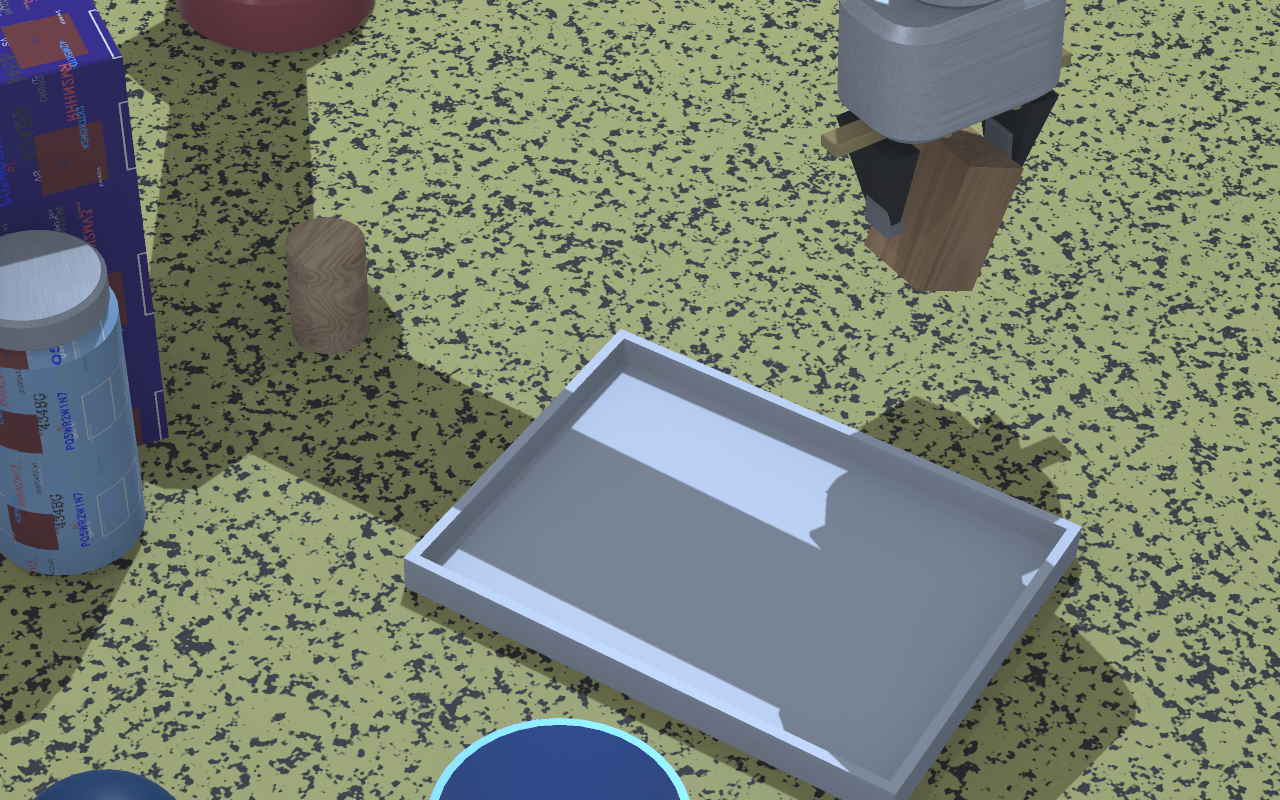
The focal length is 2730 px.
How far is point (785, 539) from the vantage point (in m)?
1.108

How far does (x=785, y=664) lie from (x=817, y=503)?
0.295 feet

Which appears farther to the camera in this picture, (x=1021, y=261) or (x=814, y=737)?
(x=1021, y=261)

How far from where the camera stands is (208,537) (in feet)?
3.619

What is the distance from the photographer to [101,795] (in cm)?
92.2

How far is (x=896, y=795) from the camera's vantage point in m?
0.997

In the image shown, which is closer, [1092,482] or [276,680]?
[276,680]

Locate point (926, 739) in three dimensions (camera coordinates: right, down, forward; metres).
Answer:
(0.106, 0.126, 1.015)

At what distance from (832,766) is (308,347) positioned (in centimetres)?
32.2

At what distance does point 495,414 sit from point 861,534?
0.167 metres

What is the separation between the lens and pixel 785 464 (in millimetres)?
1140

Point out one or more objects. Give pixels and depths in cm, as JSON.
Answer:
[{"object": "tray", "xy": [748, 568], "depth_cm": 109.5}, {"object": "jar", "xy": [64, 410], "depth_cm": 102.0}]

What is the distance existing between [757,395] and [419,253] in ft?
0.605

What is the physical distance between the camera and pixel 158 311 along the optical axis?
1203 mm

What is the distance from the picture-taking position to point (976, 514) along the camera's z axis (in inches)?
44.12

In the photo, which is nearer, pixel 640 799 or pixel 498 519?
pixel 640 799

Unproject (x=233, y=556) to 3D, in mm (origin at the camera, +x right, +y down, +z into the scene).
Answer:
(-163, 63, 1096)

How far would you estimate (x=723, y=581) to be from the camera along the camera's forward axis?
1090 mm
